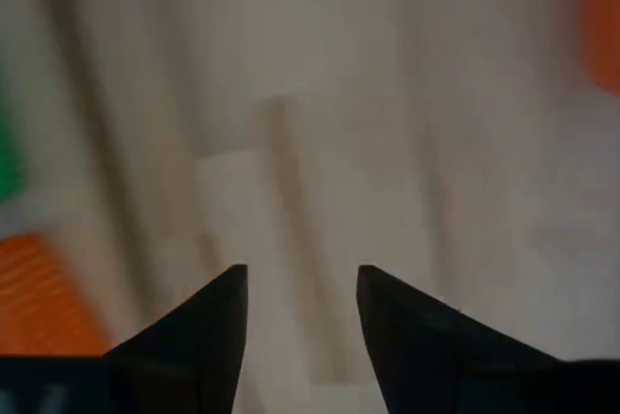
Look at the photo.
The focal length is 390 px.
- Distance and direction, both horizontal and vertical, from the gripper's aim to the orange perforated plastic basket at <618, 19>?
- right by 15.3 cm, up by 8.2 cm
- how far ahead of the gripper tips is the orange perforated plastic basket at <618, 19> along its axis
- 10.8 cm
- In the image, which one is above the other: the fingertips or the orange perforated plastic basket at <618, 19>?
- the orange perforated plastic basket at <618, 19>
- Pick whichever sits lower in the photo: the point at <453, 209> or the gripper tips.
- the gripper tips
